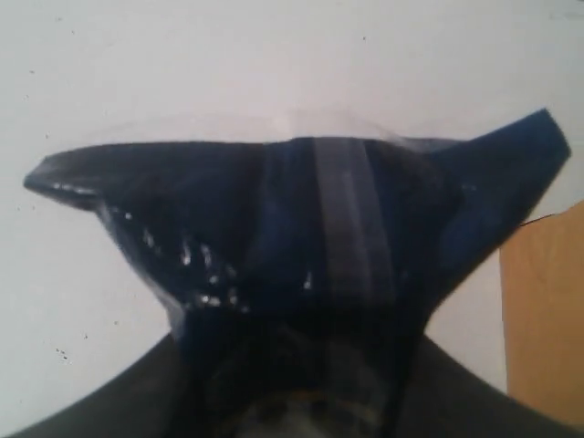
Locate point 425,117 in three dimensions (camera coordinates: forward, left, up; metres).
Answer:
(0.426, -0.127, 0.077)

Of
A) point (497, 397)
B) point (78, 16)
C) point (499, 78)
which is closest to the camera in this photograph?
point (497, 397)

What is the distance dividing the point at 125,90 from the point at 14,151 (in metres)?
0.095

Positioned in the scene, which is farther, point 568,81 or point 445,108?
point 568,81

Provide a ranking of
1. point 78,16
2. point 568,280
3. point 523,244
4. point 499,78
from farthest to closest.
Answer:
1. point 499,78
2. point 78,16
3. point 523,244
4. point 568,280

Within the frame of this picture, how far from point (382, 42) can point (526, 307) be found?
0.279 metres

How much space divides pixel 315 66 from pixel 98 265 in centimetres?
25.7

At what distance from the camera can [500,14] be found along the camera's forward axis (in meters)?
0.505

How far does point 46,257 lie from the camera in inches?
12.21

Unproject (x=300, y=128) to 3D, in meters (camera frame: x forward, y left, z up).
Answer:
(0.394, -0.008, 0.062)

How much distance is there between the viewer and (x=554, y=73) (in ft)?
1.588

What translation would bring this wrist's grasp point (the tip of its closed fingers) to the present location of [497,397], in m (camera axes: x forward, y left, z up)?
(-0.051, -0.030, 0.002)

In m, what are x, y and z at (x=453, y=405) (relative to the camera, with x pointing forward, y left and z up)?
(0.067, -0.024, -0.031)

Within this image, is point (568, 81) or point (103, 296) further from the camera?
point (568, 81)

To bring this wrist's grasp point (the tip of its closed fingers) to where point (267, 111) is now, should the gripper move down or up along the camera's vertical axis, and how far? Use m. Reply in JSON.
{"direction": "up", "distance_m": 0.108}

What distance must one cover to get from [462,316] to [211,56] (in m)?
0.306

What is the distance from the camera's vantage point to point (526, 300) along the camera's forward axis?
0.325 metres

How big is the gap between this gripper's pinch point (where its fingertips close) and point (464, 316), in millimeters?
277

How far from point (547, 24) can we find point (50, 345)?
57.6 cm

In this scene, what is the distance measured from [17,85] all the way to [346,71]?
0.916 ft

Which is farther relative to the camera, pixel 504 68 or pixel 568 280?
pixel 504 68

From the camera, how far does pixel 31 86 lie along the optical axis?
359 millimetres

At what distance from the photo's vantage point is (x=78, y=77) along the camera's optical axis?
371 mm

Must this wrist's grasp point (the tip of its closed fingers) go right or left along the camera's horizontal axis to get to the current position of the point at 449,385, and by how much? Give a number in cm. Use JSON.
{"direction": "right", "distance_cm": 2.4}

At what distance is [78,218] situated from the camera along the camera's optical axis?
1.066 ft

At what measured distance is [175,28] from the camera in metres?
0.410

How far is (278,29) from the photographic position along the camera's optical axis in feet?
1.421
